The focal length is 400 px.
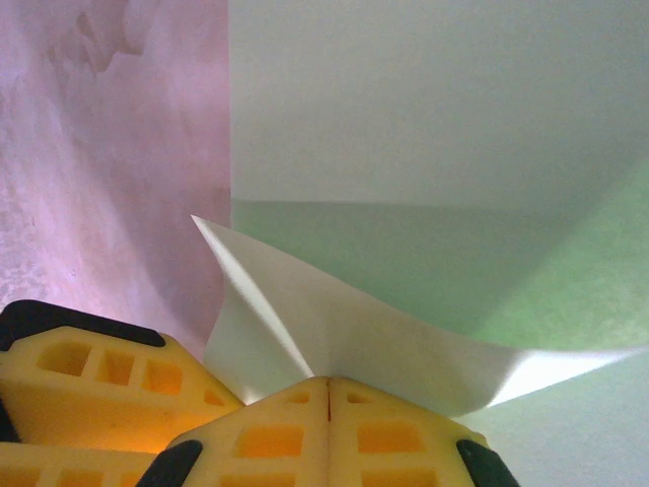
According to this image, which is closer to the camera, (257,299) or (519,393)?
(519,393)

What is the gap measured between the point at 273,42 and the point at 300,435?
77 mm

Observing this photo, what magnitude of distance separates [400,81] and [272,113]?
0.104 ft

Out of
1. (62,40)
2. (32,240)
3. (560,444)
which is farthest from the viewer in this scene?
(32,240)

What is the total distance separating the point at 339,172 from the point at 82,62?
0.406 ft

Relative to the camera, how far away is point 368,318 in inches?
3.22

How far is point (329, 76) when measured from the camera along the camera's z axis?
0.249ft

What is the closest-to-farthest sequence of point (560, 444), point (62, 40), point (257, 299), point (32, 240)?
1. point (560, 444)
2. point (257, 299)
3. point (62, 40)
4. point (32, 240)

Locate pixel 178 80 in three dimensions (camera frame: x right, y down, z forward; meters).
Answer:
(-0.040, -0.045, 0.108)

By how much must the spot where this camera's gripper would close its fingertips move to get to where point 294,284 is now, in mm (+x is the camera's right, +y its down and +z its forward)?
(-8, -27, 1)

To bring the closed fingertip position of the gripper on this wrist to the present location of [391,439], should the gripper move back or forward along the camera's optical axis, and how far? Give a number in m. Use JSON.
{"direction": "back", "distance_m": 0.022}

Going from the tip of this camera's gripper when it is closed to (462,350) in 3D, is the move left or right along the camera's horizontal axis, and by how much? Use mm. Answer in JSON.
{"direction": "right", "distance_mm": 23}

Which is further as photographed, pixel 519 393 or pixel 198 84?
pixel 198 84

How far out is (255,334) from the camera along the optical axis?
0.359 ft

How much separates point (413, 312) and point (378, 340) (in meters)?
0.01

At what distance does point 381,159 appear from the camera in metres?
0.07

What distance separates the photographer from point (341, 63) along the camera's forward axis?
0.07 metres

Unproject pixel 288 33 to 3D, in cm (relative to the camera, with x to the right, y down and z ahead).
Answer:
(-0.7, -4.3, 8.0)

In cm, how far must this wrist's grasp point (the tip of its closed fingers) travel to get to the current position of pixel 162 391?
5.0

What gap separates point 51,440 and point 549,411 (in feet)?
0.35

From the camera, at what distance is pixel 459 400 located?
0.236 ft

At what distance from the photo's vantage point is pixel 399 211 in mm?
72

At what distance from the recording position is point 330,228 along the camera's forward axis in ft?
0.28

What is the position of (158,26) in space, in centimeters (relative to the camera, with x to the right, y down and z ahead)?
(-4.6, -6.1, 10.8)

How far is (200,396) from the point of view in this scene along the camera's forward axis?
10.5 centimetres

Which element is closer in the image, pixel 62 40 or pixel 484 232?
pixel 484 232
